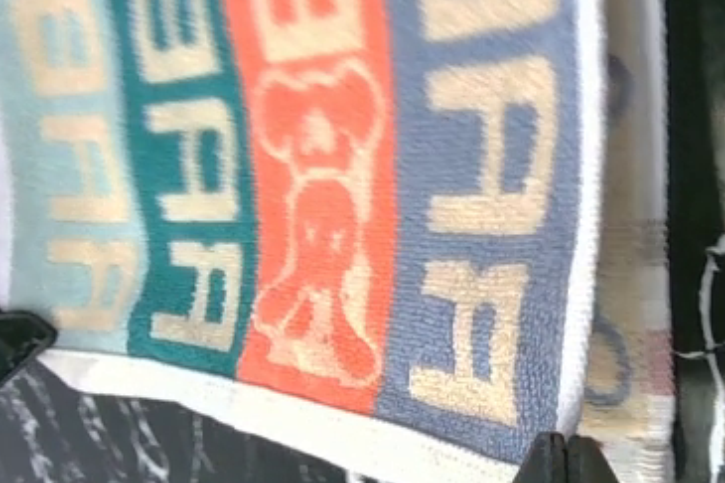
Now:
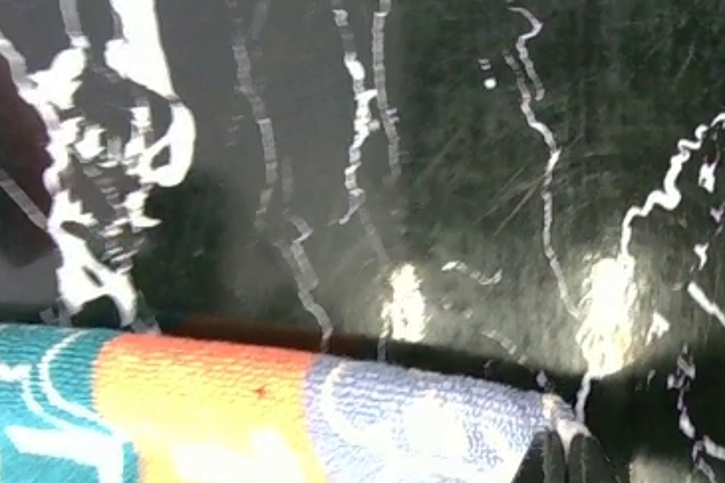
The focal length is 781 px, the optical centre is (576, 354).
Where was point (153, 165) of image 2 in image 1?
out of view
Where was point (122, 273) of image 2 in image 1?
out of view
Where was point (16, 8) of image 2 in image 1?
out of view
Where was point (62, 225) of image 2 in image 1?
out of view
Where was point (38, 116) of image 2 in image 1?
out of view
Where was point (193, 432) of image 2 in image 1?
out of view
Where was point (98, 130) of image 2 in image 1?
out of view
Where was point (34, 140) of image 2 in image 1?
out of view
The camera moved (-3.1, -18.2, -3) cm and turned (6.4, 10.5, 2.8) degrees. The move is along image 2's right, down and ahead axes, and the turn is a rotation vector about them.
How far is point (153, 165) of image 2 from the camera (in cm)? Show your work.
Match in image 1: out of view, so can't triangulate
Depth by eye: about 18.8 cm
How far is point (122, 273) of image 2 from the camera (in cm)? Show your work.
Match in image 1: out of view, so can't triangulate
Depth by eye: about 20.2 cm
